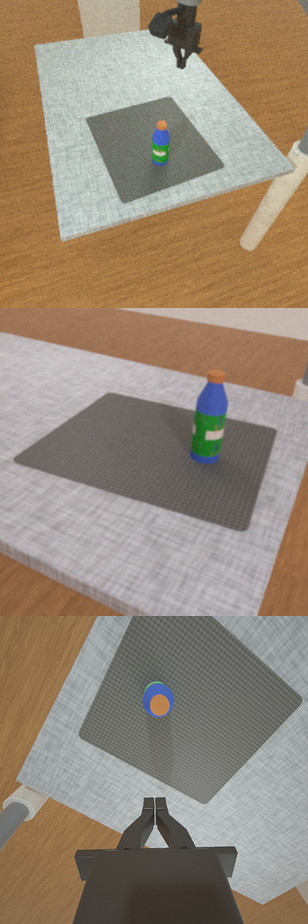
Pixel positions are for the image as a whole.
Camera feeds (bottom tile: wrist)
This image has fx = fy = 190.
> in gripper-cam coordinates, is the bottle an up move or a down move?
The answer is up.
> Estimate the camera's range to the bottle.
Somewhere near 0.286 m.
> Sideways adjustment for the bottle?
Close to 0.007 m to the right.
